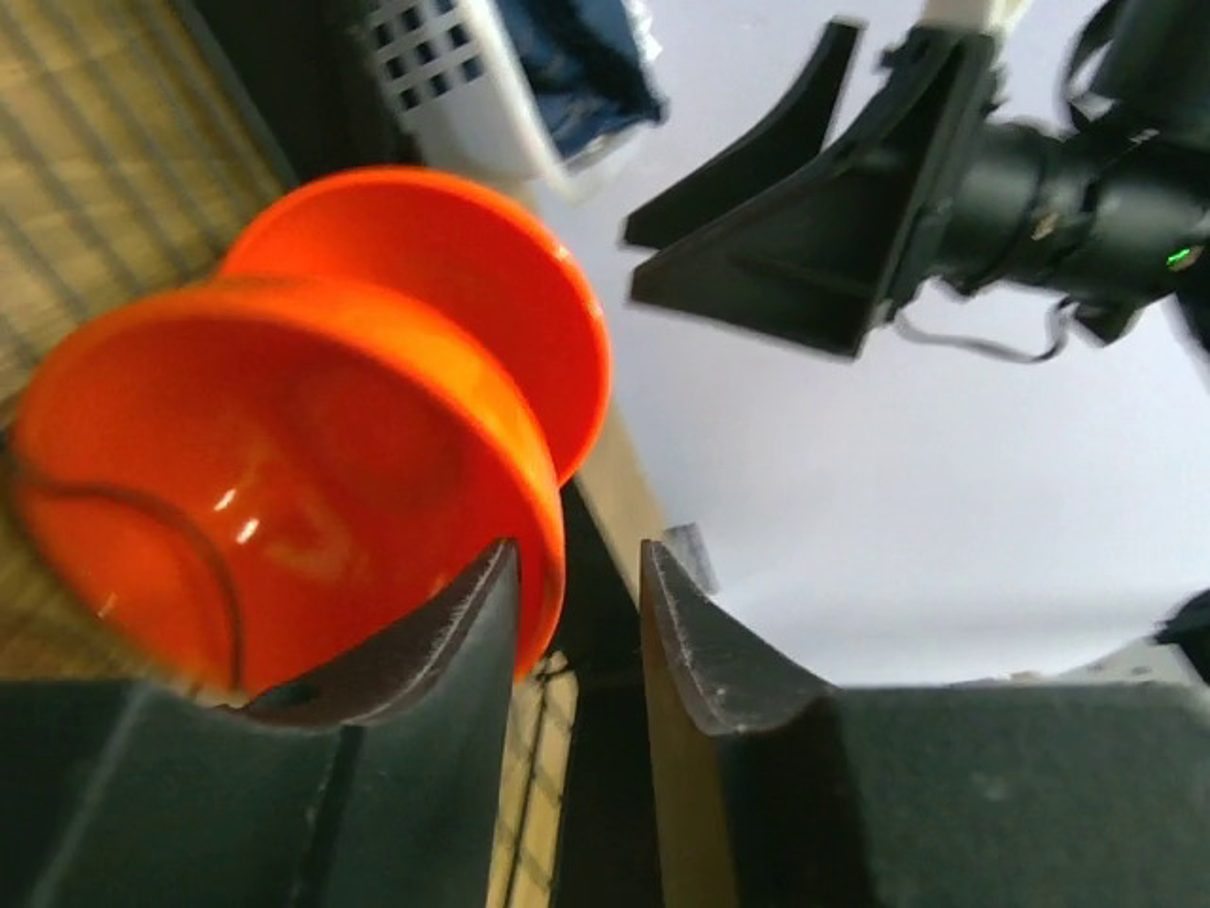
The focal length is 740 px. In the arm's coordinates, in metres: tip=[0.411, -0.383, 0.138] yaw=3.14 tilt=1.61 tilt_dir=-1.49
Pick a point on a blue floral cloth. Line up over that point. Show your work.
Blue floral cloth: at (577, 48)
Going straight down, the gripper lands at: (238, 649)
Offset right in the image: about -0.010 m (measured parallel to the ground, though from here the point appears right of the landing spot)
Offset up in the image: about 0.308 m
Image right, in the arm's axes = (cos(yaw), sin(yaw)) = (cos(3.14), sin(3.14)) = (-1.000, 0.002)
Image up, in the arm's axes = (-sin(yaw), cos(yaw)) = (-0.002, -1.000)
Move = offset right * image right + offset up * image up = -0.010 * (-1.000, 0.002) + 0.308 * (-0.002, -1.000) = (0.009, -0.308) m
Goal = tip + move = (0.411, -0.383) + (0.009, -0.308) = (0.420, -0.691) m
Length of the move = sqrt(0.009^2 + (-0.308)^2) = 0.308 m
Already lined up (within 0.02 m)? 0.308 >= 0.02, so no
